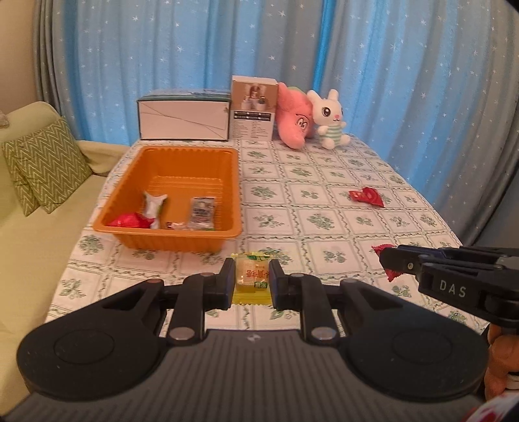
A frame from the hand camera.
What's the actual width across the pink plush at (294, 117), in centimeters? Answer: 11.5 centimeters
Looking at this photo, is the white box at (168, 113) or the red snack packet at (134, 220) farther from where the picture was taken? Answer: The white box
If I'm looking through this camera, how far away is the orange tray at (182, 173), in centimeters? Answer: 51.9 centimeters
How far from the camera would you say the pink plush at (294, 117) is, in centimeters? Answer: 70.2 centimeters
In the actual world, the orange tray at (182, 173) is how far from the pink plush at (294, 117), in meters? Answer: 0.389 meters
